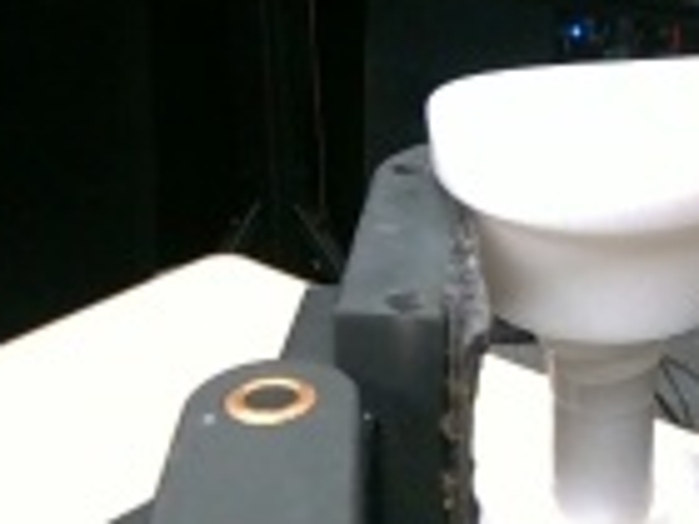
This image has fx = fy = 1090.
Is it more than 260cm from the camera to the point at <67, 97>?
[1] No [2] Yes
[1]
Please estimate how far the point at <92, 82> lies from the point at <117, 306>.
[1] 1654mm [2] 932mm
[2]
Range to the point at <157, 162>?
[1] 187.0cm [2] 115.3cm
[1]
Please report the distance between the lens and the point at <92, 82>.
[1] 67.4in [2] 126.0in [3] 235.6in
[1]
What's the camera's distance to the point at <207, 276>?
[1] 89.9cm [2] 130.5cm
[1]
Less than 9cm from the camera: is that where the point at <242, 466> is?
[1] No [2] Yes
[2]
